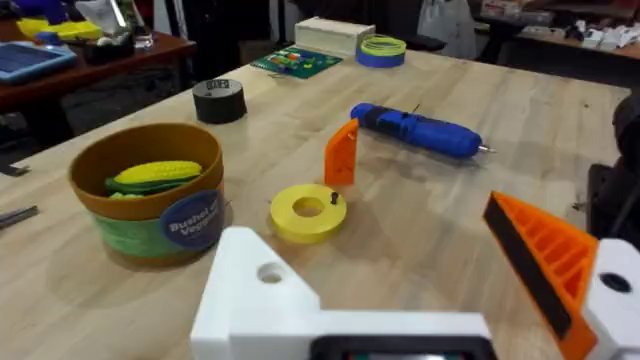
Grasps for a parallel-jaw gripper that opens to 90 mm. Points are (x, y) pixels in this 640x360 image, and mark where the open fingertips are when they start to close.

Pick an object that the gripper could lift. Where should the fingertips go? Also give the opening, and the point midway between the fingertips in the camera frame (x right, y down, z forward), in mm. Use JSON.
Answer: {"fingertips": [[312, 143], [371, 145]], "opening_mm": 75, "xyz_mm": [31, -49, 458]}

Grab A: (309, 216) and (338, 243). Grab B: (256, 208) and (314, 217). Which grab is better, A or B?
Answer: A

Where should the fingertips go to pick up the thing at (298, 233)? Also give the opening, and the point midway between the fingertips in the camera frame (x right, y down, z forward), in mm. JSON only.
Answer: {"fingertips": [[310, 214], [354, 213]], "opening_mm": 52, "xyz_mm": [18, 36, 428]}

